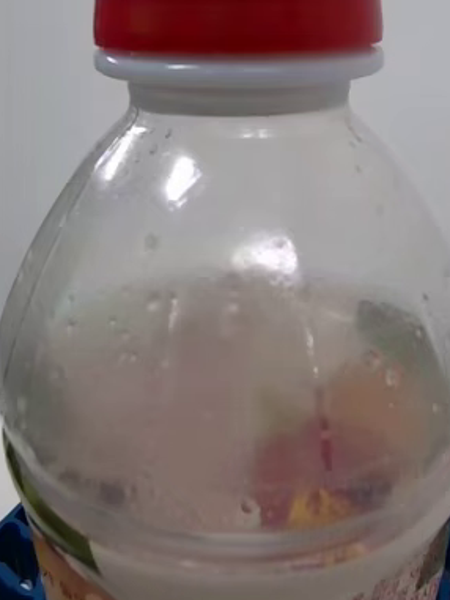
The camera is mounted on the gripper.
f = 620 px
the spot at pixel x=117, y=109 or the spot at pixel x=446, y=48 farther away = The spot at pixel x=117, y=109
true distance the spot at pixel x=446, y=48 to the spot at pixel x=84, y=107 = 64.8 centimeters
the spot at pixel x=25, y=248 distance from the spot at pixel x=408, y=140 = 92.9 centimeters
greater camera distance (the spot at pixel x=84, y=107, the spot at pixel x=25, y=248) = The spot at pixel x=25, y=248
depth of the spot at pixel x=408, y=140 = 49.4 centimeters
